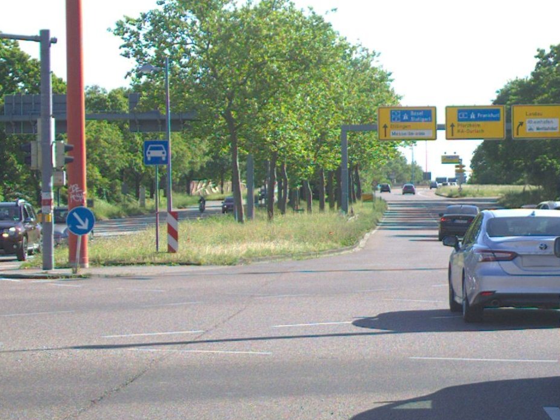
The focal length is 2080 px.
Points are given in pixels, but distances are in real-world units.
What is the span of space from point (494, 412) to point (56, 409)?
10.7ft

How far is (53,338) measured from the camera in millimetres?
23203

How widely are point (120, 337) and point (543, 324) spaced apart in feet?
18.5

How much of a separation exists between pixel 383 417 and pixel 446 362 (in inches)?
193

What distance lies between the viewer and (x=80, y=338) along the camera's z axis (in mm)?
23251

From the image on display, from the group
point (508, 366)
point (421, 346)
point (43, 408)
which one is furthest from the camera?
point (421, 346)

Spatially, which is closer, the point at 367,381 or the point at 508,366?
the point at 367,381

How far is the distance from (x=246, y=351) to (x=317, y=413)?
599 cm

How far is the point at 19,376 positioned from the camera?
722 inches

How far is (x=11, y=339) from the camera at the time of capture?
2313 centimetres

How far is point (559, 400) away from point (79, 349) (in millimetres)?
6621

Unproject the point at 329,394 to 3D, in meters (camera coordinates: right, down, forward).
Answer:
(0.40, 1.46, 16.62)

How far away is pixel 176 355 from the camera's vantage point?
20.5 m

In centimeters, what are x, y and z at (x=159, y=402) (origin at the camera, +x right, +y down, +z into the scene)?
(-93, 147, 1604)

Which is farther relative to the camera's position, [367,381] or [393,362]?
[393,362]

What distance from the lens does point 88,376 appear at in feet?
60.4

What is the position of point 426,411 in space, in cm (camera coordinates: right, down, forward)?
(108, 148, 1538)

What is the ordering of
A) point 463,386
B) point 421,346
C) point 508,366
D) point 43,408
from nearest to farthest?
1. point 43,408
2. point 463,386
3. point 508,366
4. point 421,346

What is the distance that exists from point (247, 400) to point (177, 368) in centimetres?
296

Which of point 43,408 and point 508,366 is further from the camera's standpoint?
point 508,366

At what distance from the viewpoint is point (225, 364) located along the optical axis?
19.5 meters

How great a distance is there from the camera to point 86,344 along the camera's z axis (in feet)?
73.1

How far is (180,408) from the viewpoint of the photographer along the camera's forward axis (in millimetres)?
15559
